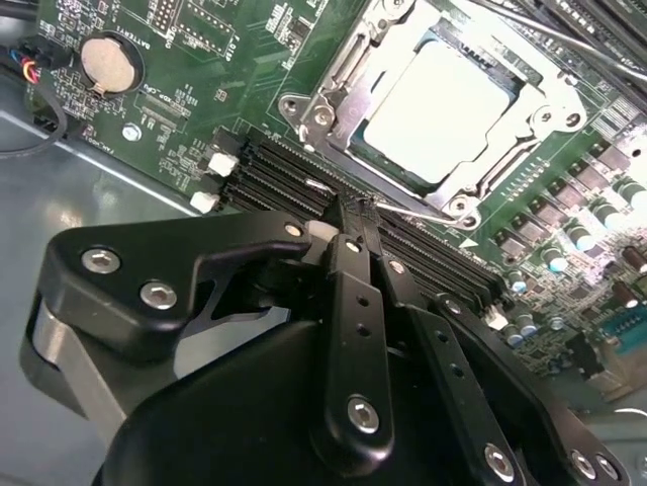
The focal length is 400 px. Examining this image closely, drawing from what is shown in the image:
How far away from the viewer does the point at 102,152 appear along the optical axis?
0.579 ft

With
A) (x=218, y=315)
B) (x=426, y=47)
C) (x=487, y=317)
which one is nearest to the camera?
(x=218, y=315)

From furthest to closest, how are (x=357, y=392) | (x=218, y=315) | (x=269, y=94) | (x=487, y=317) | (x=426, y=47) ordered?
(x=487, y=317)
(x=269, y=94)
(x=426, y=47)
(x=218, y=315)
(x=357, y=392)

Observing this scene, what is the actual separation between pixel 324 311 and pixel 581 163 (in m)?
0.133

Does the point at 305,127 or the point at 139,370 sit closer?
the point at 139,370

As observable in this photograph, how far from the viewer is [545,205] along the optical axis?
16.8 centimetres

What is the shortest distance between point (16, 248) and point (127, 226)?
0.093 meters

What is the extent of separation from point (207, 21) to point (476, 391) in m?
0.145

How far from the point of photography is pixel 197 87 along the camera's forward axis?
0.157 meters

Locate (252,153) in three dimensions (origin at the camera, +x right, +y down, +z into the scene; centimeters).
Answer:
(-2.8, -3.5, 16.1)

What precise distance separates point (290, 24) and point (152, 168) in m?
0.087

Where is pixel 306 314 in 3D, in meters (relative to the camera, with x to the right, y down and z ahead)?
(-0.004, 0.019, 0.103)

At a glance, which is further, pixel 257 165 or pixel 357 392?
pixel 257 165

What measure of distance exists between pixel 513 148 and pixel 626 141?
0.044m

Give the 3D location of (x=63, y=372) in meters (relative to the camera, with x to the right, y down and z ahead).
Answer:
(-0.047, 0.024, 0.072)

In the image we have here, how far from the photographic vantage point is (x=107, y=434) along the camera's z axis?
0.210ft

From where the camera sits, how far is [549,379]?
236 millimetres

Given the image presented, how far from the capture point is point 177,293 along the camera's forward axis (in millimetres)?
73

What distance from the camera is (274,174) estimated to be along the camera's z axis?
0.563ft

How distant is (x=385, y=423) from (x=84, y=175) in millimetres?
158

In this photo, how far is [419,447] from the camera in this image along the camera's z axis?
0.069 metres

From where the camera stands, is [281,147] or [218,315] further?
[281,147]

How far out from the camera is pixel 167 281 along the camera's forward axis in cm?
7.4
